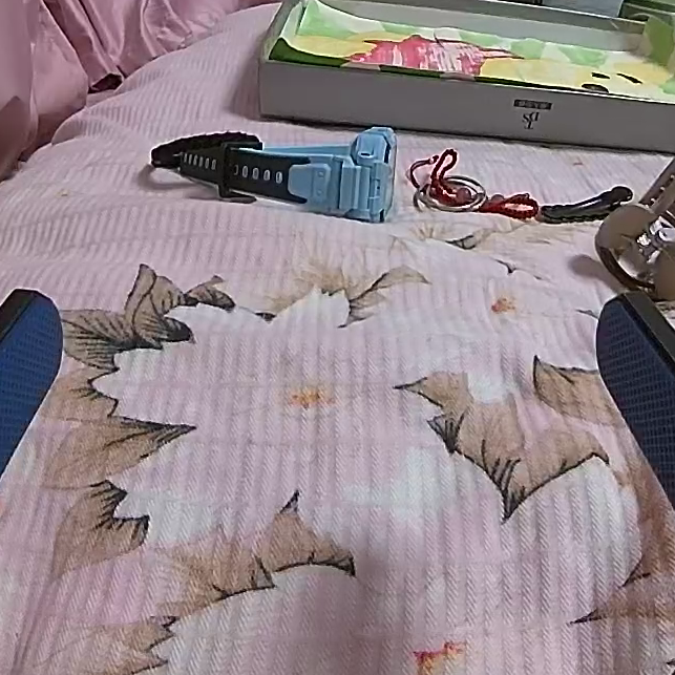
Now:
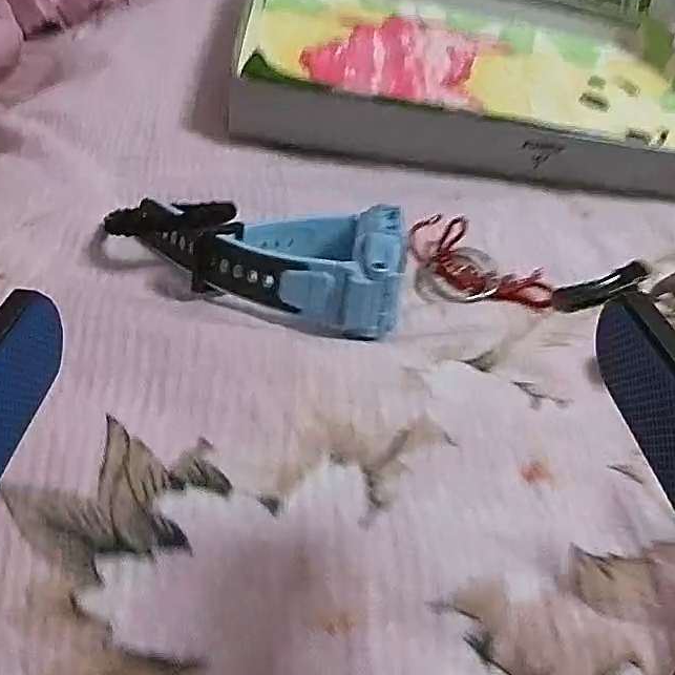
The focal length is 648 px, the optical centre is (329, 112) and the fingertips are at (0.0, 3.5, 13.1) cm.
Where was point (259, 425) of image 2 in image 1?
[263, 268]
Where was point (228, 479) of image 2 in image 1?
[232, 300]
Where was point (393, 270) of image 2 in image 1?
[378, 159]
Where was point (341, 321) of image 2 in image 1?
[339, 205]
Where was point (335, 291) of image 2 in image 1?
[332, 178]
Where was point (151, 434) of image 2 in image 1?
[175, 273]
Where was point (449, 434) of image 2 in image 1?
[425, 276]
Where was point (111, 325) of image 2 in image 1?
[150, 211]
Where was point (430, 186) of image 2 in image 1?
[435, 143]
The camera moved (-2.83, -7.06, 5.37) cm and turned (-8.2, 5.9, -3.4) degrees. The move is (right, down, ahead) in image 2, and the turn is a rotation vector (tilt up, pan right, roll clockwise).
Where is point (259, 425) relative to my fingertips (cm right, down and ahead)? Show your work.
Same point in image 1: (263, 268)
Lens distortion: too large to triangulate
Estimated depth ≈ 17.2 cm
Right of the camera ≈ -2.0 cm
Down from the camera ≈ 9.1 cm
Offset = (right, down, depth) − fingertips = (-2.0, 9.1, 17.2) − (0.0, 3.5, 13.1) = (-2.0, 5.6, 4.1) cm
Between the fingers? no
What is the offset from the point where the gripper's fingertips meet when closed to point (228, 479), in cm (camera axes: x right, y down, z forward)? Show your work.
Same point in image 1: (232, 300)
Lens distortion: too large to triangulate
Estimated depth ≈ 15.5 cm
Right of the camera ≈ -2.8 cm
Down from the camera ≈ 10.0 cm
Offset = (right, down, depth) − fingertips = (-2.8, 10.0, 15.5) − (0.0, 3.5, 13.1) = (-2.8, 6.5, 2.4) cm
Between the fingers? no
